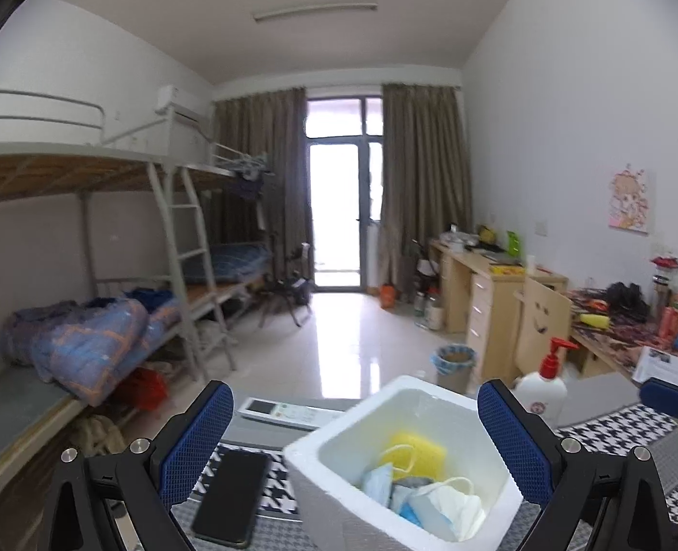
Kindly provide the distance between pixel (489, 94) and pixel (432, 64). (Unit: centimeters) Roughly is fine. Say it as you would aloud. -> One hundred eighteen centimetres
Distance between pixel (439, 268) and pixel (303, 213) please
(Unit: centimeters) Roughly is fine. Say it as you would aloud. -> One hundred seventy-six centimetres
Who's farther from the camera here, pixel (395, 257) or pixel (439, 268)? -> Pixel (395, 257)
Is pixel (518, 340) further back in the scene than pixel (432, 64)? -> No
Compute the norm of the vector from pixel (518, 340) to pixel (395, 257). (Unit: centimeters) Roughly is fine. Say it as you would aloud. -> Two hundred thirty-nine centimetres
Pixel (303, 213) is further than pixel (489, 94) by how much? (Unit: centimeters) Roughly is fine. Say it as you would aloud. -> One hundred twenty-four centimetres
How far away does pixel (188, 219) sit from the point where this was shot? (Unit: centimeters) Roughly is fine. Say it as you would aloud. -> Three hundred thirty-one centimetres
